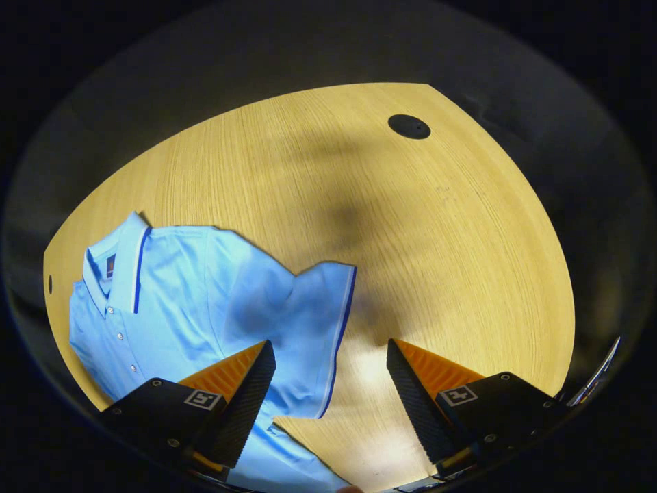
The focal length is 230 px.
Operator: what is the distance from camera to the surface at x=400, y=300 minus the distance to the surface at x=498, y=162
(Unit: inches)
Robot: -1.8
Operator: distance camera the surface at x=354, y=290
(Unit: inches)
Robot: 6.7
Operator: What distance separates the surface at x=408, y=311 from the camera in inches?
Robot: 6.4
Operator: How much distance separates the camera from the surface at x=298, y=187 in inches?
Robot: 7.9
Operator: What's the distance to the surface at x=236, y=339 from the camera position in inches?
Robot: 6.2
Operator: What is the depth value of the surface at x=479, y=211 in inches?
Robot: 7.5
